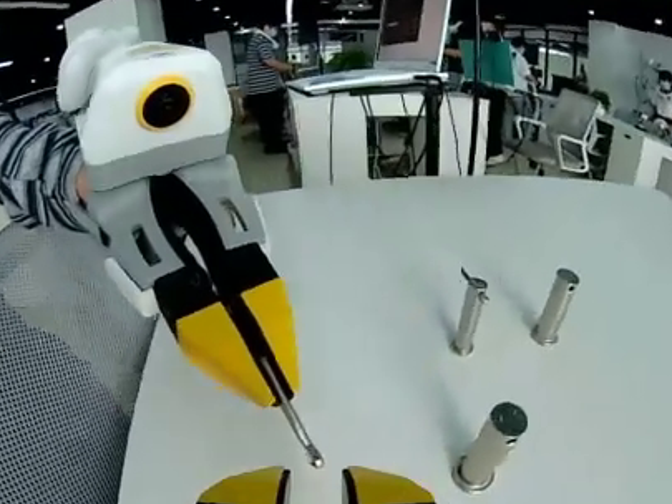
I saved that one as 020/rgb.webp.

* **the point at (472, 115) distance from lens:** 1.67 meters.
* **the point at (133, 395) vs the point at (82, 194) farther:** The point at (133, 395).
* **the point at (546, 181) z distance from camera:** 0.60 meters.
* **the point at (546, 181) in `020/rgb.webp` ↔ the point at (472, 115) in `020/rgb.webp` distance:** 1.27 meters.
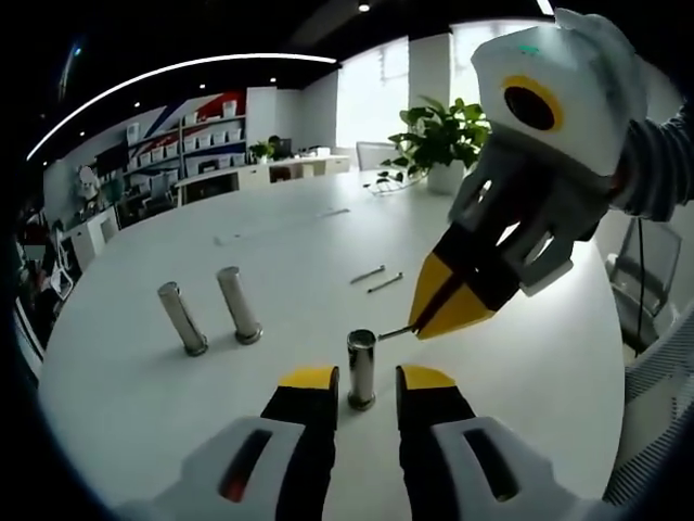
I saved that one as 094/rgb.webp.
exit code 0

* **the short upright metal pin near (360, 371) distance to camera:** 0.11 meters.
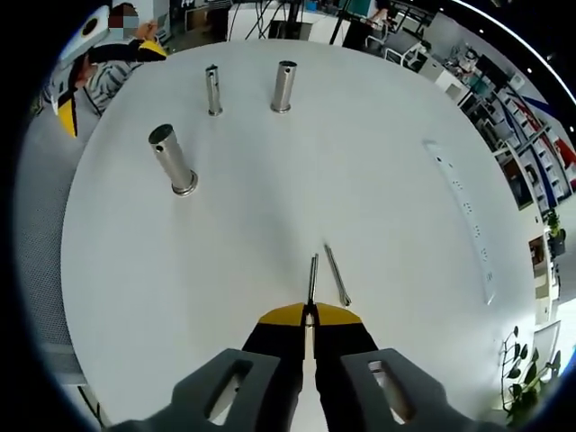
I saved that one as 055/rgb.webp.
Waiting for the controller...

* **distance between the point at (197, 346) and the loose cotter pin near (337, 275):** 0.13 meters.
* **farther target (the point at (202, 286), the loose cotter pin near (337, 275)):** The loose cotter pin near (337, 275).
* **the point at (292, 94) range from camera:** 0.23 meters.
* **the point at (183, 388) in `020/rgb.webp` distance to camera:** 0.23 meters.
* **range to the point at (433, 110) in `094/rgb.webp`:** 0.62 meters.
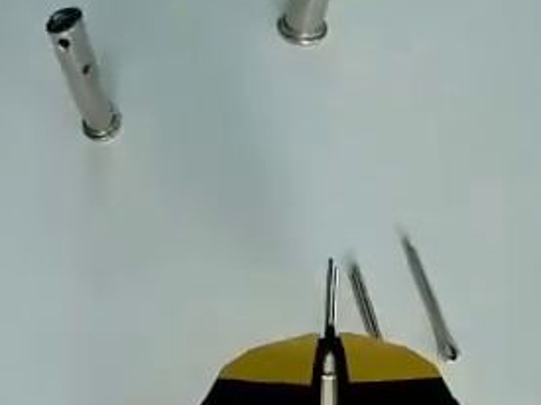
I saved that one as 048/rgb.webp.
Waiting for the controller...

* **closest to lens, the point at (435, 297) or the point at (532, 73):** The point at (435, 297).
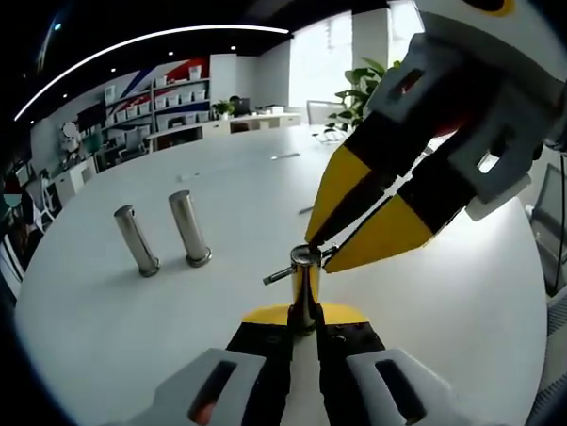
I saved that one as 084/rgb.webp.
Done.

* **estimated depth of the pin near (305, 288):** 0.09 meters.
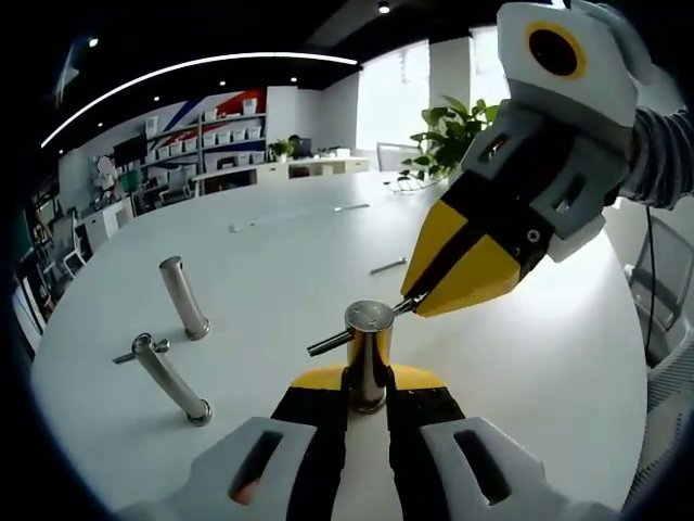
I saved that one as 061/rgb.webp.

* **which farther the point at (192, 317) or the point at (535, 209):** The point at (192, 317).
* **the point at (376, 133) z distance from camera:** 3.52 meters.
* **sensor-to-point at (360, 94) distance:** 3.53 meters.
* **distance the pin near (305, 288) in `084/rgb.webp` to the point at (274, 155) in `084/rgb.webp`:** 0.43 meters.
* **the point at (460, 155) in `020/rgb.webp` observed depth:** 1.95 meters.
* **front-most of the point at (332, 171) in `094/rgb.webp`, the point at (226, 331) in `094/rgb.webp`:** The point at (226, 331) in `094/rgb.webp`.
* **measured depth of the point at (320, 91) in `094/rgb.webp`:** 3.90 meters.
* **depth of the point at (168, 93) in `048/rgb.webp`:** 0.19 meters.
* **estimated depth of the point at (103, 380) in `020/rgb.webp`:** 0.23 meters.
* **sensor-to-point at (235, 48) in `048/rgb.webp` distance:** 0.20 meters.
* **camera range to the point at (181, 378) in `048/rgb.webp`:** 0.14 meters.
